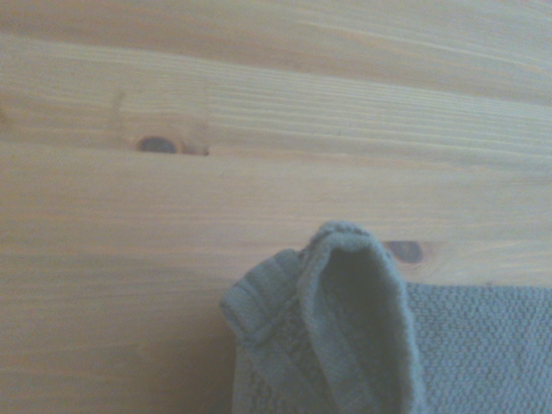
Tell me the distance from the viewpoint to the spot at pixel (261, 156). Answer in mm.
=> It's roughly 295mm from the lens.
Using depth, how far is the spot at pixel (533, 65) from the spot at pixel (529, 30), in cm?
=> approx 3.4cm
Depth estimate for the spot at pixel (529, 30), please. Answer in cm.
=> Its depth is about 42.4cm.
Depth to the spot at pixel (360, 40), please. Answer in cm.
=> It's 35.0cm away.
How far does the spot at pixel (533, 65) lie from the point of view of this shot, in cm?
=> 41.2cm or so.
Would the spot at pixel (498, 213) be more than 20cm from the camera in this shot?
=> Yes.
